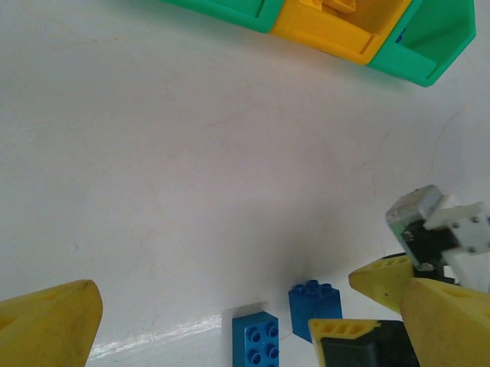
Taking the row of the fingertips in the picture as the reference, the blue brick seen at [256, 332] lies below it.
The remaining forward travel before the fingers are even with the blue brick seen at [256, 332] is 82 millimetres.
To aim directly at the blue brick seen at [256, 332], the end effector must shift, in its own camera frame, down.
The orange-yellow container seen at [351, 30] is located 259 millimetres from the end effector's fingertips.
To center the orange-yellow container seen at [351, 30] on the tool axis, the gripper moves 91 millimetres to the right and 79 millimetres up.
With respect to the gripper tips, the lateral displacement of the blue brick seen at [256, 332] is 6 millimetres to the right.
